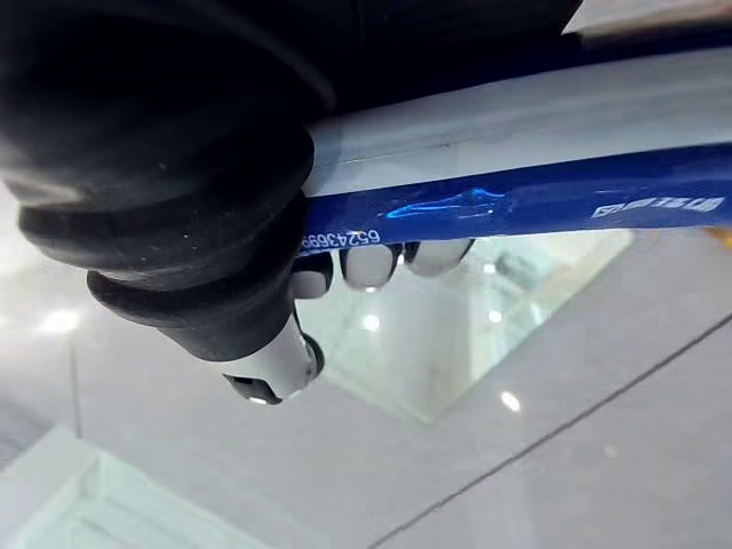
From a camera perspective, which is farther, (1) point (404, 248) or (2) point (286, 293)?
(1) point (404, 248)

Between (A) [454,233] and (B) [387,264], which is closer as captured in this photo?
(A) [454,233]

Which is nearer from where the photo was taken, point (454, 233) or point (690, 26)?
point (690, 26)

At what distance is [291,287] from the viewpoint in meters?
0.08

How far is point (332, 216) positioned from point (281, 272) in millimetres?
19

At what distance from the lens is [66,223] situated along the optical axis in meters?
0.04

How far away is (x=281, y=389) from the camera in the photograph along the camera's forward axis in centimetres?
9.6

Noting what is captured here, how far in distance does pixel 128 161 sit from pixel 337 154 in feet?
0.13

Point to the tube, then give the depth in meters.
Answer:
(520, 197), 0.066 meters

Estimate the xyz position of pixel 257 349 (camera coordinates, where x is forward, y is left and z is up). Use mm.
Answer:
(79, 23, -14)

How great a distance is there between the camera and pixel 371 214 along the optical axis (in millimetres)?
76

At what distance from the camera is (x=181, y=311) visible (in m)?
0.06

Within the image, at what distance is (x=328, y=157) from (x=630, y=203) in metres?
0.06

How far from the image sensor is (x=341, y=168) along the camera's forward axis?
7.0 cm

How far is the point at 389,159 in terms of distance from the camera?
67 millimetres

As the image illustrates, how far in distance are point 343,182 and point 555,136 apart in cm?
3.9

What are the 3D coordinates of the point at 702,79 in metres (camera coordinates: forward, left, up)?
(0.044, -0.045, 0.027)

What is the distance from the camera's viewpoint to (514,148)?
59 mm
